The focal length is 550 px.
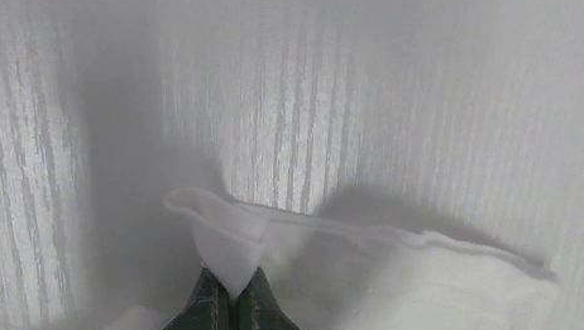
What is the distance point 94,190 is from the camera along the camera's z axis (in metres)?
0.13

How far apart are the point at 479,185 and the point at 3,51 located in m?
0.13

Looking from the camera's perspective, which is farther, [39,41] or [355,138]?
[355,138]

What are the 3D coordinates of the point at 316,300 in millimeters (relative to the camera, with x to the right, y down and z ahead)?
(7, 40, 158)

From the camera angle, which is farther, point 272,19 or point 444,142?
point 444,142

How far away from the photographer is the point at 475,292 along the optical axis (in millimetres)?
171

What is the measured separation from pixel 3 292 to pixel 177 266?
46mm

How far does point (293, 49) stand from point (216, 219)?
0.05m

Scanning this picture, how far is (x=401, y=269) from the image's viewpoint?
0.530 ft

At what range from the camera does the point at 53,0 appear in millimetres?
119

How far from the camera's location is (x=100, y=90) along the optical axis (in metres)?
0.13

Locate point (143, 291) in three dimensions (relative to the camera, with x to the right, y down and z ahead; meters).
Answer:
(-0.041, 0.035, 0.144)

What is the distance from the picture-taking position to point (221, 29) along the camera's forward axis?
13.1 centimetres

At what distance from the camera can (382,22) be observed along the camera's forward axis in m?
0.14

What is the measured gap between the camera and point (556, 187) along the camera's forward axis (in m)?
0.17

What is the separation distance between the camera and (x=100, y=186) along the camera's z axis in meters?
0.13

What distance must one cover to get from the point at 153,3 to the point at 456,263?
0.11 m

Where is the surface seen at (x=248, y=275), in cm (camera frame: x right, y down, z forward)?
(-1.1, 2.6, 12.8)

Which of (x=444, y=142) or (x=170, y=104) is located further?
(x=444, y=142)

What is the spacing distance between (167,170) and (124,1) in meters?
0.04
